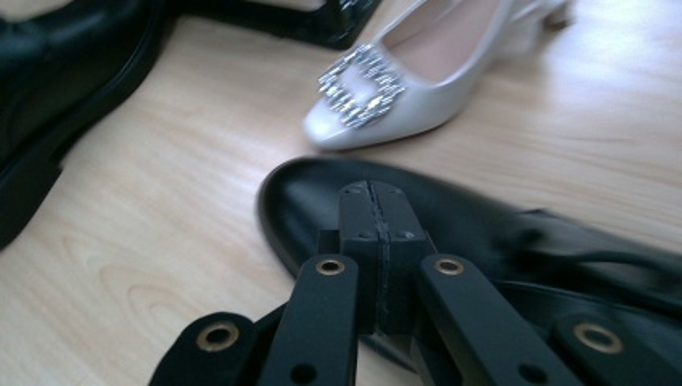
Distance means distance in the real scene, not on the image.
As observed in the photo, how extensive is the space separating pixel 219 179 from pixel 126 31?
0.169m

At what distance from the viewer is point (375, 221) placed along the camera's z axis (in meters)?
0.089

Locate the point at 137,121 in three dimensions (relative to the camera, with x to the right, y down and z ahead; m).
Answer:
(-0.172, -0.062, 0.295)

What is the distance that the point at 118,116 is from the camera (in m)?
0.302

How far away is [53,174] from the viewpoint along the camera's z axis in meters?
0.277

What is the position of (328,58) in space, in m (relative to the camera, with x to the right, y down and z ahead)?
(-0.008, -0.111, 0.287)

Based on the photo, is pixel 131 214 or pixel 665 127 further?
pixel 131 214

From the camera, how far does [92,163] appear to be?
283 millimetres

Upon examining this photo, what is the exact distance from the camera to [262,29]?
1.017ft

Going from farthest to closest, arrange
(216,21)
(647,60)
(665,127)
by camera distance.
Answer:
(216,21), (647,60), (665,127)

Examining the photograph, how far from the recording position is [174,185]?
257mm

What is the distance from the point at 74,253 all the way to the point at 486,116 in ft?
0.997

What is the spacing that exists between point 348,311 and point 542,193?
18.8 cm

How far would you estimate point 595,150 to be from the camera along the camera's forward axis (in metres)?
0.211

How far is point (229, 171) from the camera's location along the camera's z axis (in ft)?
0.834

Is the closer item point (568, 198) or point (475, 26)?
point (568, 198)

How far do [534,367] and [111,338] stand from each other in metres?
0.244

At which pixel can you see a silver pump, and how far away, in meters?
(402,89), 0.203 meters
